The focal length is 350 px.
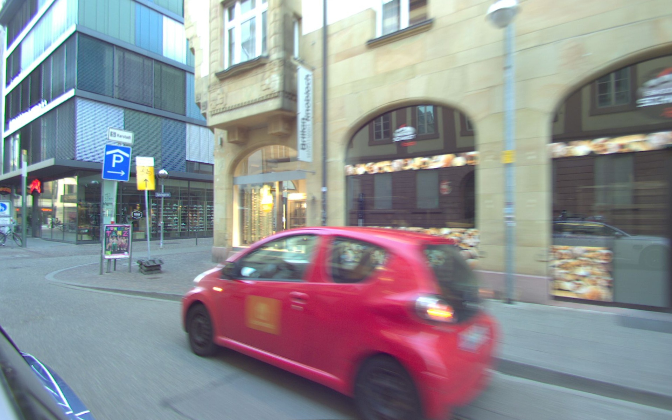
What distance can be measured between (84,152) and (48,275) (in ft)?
38.9

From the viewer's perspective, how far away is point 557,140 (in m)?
5.63

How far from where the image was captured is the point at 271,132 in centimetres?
895

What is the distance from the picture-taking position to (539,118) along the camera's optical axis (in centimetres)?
562

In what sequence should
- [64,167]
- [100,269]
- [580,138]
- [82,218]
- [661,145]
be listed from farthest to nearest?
[82,218]
[64,167]
[100,269]
[580,138]
[661,145]

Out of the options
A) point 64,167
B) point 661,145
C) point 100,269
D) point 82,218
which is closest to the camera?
point 661,145

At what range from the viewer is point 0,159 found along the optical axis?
27732 mm

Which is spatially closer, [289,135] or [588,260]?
[588,260]

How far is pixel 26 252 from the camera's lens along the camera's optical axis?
47.4 feet

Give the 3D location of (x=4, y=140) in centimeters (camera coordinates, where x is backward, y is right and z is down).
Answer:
(-2736, -2560, -518)

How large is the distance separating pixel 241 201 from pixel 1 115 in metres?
31.7

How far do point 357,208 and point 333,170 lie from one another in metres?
1.13

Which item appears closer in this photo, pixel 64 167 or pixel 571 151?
pixel 571 151

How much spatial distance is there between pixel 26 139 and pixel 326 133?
84.3 ft

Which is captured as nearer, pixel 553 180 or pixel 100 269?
pixel 553 180

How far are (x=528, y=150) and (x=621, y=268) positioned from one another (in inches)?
85.3

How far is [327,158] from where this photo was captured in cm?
824

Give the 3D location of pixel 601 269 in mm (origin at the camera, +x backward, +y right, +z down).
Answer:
(-5287, 4100, 895)

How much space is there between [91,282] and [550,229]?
9.00m

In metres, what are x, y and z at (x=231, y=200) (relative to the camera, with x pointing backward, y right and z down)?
(-10.66, -3.02, -0.25)

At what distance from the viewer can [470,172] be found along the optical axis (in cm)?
1222

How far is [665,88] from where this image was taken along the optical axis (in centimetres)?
486

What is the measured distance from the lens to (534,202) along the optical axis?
5.64 meters
